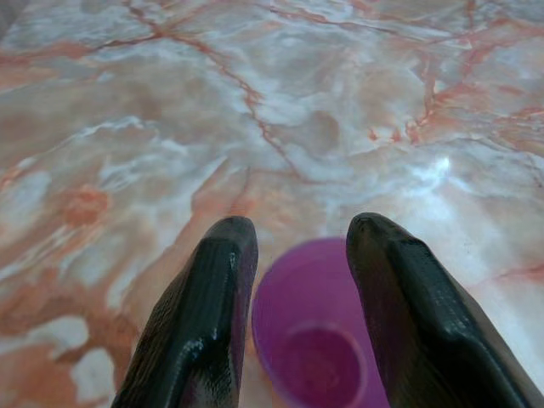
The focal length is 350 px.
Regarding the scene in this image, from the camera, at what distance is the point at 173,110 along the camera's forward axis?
0.352m

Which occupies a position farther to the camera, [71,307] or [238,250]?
[71,307]

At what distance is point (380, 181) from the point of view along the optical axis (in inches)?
11.51

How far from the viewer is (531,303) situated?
0.225 meters

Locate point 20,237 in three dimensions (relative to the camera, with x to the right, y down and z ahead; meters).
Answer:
(-0.185, 0.023, 0.250)

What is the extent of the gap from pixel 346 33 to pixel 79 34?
14.14 inches

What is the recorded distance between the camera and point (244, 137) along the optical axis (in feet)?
1.070

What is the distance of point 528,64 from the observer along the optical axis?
0.422 meters

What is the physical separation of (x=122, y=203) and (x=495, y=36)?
1.725ft

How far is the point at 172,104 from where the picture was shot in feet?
1.180

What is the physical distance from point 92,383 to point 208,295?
17.8 centimetres

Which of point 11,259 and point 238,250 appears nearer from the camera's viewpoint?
point 238,250

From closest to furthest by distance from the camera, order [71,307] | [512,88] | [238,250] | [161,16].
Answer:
1. [238,250]
2. [71,307]
3. [512,88]
4. [161,16]

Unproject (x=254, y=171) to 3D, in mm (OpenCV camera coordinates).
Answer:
(-16, -30, 297)

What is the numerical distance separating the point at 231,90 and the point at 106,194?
17.7 centimetres

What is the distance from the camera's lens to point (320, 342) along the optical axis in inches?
8.01

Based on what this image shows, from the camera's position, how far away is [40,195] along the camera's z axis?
27.6 cm
